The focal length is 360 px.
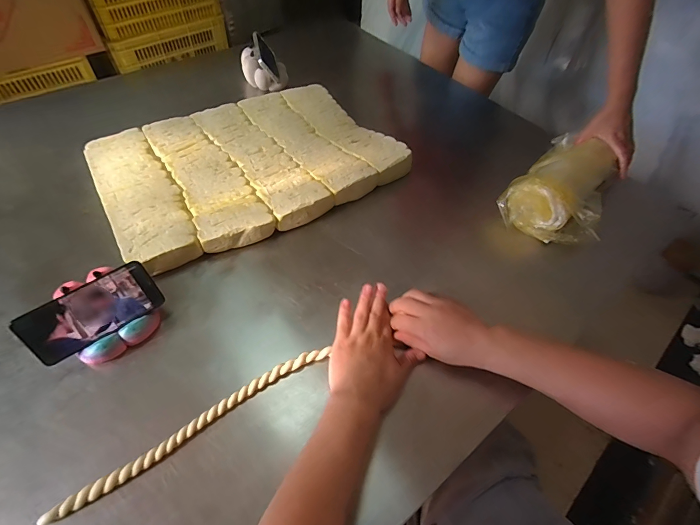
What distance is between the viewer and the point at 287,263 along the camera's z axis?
0.635m

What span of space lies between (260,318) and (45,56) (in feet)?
6.251

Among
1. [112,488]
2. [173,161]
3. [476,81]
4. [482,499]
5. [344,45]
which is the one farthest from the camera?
[344,45]

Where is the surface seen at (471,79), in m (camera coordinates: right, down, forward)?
(0.368, -0.557, 1.088)

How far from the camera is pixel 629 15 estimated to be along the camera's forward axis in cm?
66.4

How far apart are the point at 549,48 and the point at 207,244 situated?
1419 millimetres

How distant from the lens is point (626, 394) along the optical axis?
0.394m

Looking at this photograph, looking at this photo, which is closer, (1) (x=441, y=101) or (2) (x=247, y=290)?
(2) (x=247, y=290)

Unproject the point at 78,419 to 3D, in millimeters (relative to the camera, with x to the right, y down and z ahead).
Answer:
(-349, 202, 459)

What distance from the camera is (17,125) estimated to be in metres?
0.852

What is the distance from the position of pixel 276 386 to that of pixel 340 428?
13.8 centimetres

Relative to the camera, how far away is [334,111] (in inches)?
33.65

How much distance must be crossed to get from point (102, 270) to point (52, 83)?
1803mm

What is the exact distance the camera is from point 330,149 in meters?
0.742

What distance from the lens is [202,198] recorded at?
0.643 meters

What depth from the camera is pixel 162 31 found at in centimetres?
184.3

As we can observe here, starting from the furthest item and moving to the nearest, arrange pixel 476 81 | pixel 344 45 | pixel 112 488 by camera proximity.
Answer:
pixel 344 45
pixel 476 81
pixel 112 488

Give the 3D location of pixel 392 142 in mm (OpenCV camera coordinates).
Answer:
(92, -260, 775)

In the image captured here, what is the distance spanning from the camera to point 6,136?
0.811 metres

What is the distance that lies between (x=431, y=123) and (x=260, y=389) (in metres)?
0.966

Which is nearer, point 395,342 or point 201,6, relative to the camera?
point 395,342

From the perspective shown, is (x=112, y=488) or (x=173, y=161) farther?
(x=173, y=161)

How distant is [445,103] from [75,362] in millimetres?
1079
